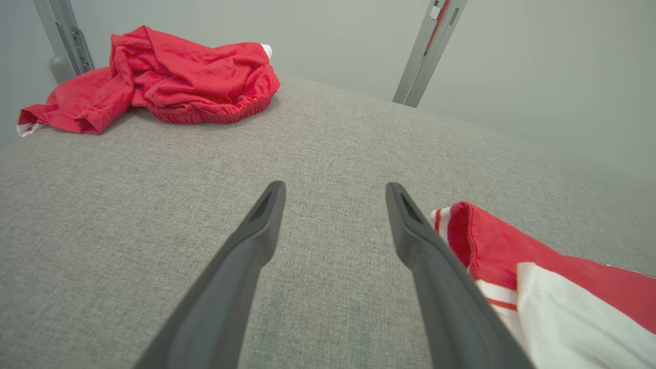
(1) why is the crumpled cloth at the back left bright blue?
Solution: it's not blue, the cloth at the back left is red.
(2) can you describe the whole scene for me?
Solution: two grey gripper fingers reach out over a flat grey surface with a woven, fabric-like texture. a crumpled red cloth item with a gathered edge lies at the back left, and more red and white fabric sits at the lower right. behind the surface are pale, plain panels with metal uprights.
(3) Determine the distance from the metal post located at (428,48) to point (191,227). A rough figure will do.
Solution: about 664 millimeters
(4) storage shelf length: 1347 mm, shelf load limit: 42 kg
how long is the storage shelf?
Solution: the storage shelf is 1347 mm long.
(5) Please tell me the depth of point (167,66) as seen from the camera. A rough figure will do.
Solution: about 238 millimeters
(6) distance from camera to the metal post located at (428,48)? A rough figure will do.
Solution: about 615 millimeters
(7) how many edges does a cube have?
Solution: 12 edges
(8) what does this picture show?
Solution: it shows a gripper's view of a grey textured surface with crumpled red fabric at the back left and red and white fabric on the right.
